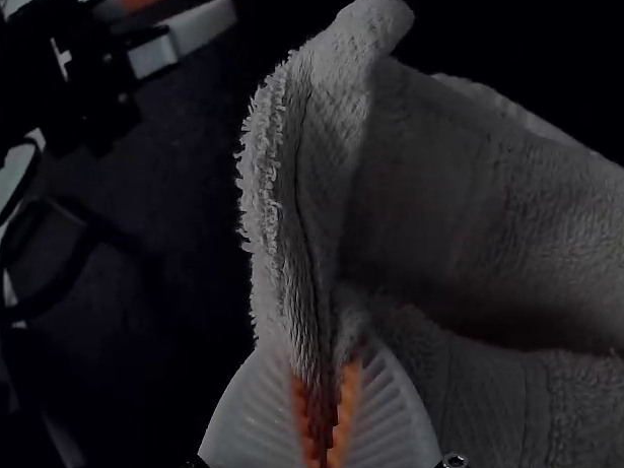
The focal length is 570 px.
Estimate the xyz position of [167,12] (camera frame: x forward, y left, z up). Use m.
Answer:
(0.413, 0.118, 0.182)

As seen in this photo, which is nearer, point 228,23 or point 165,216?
point 228,23

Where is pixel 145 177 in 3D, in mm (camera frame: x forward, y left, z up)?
(378, 117, 40)

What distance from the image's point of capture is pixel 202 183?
339 millimetres

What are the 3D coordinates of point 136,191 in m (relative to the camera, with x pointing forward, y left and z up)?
(0.381, 0.124, 0.031)

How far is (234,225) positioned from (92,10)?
0.157 m

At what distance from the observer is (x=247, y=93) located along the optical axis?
1.090ft

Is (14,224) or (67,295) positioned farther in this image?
(14,224)

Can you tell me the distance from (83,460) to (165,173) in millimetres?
228

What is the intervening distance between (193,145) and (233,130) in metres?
0.036

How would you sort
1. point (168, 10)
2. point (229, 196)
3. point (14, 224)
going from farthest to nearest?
point (14, 224) > point (168, 10) > point (229, 196)

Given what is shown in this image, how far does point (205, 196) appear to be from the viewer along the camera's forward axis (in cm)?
33.4

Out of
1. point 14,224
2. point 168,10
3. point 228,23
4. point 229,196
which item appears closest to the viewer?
point 228,23

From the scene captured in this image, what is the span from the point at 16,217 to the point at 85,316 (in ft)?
0.594

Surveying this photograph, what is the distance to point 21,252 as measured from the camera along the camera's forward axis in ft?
1.618

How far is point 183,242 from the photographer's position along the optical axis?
33.9cm

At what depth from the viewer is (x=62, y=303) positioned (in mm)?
419

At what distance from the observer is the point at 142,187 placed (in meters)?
0.377

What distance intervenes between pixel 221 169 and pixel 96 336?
0.526ft

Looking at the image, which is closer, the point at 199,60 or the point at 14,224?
the point at 199,60

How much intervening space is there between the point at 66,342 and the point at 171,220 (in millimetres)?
155

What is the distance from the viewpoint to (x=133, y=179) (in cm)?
38.6

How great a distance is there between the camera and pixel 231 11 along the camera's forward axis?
22.7 cm
